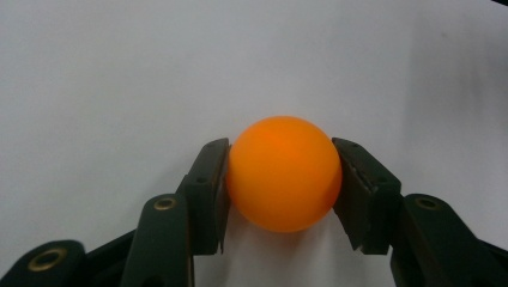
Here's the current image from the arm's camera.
(1) How wide should I open the fingers to get around the orange ball? Roughly is fine.
Solution: 3 cm.
(2) i need the depth for the orange ball
Roughly is fine.
Solution: 7 cm.
